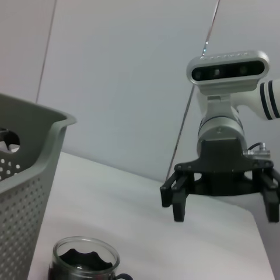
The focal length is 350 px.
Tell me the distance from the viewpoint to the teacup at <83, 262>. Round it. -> The teacup at <83, 262> sits about 17 inches away.
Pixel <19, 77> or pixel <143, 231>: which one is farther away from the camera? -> It would be pixel <19, 77>.
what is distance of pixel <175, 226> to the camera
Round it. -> It's about 26 inches away.
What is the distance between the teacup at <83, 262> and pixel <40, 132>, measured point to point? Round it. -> I'd say 6 inches.
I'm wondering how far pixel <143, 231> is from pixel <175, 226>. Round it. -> Straight line: 3 inches.
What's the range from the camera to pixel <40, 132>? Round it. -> The camera is 15 inches from pixel <40, 132>.
